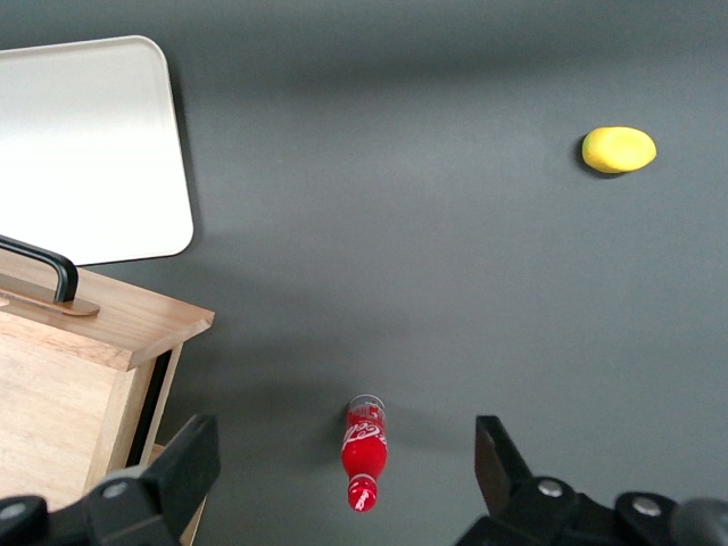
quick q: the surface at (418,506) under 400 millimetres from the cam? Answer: no
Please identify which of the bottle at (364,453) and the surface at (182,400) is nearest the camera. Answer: bottle at (364,453)
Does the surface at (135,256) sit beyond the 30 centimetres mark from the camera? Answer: yes
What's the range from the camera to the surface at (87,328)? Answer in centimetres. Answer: 29.8
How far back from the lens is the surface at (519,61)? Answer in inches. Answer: 21.2
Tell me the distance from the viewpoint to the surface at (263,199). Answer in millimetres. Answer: 564
